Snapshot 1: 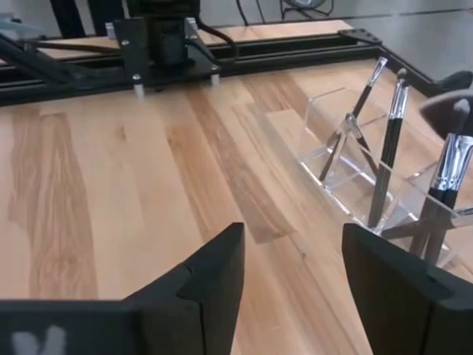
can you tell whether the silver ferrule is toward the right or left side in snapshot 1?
right
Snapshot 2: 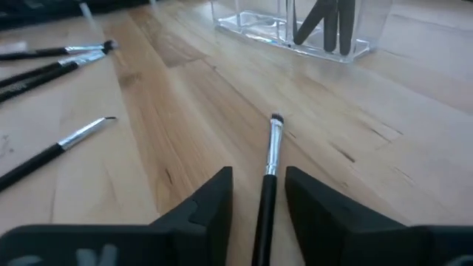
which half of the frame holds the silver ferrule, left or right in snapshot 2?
left
